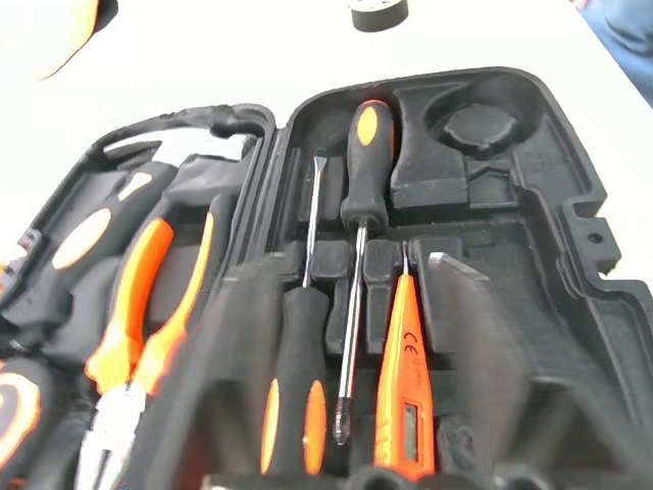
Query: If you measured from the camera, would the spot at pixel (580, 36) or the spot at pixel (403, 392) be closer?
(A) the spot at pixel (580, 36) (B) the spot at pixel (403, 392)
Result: (B)
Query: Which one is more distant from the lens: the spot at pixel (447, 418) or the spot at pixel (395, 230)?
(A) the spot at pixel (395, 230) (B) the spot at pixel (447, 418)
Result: (A)
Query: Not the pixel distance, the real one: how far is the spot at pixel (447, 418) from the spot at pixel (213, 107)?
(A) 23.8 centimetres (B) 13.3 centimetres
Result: (A)
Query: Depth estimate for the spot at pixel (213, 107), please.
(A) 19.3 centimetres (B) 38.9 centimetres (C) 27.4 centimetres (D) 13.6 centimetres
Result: (C)
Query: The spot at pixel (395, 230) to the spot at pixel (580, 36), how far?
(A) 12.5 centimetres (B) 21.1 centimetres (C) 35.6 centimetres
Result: (B)
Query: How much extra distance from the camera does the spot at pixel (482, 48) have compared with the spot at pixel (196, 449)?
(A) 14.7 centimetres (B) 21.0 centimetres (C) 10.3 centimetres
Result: (B)
